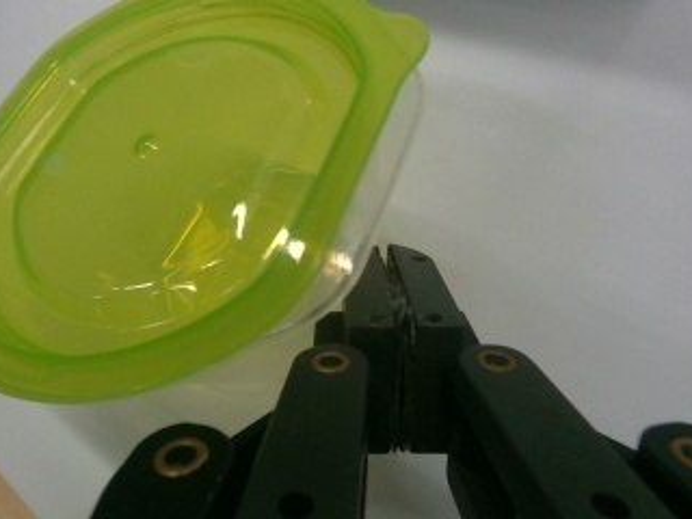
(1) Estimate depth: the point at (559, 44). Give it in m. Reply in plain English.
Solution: That's 0.161 m.
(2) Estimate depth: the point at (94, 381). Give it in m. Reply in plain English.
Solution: That's 0.140 m.
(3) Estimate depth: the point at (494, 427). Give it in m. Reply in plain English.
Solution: That's 0.060 m.
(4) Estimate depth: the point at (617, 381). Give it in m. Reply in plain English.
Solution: That's 0.114 m.
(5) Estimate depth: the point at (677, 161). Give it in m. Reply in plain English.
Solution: That's 0.133 m.
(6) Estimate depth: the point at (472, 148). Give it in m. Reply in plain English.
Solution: That's 0.151 m.
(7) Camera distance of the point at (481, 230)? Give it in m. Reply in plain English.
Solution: Depth: 0.139 m.
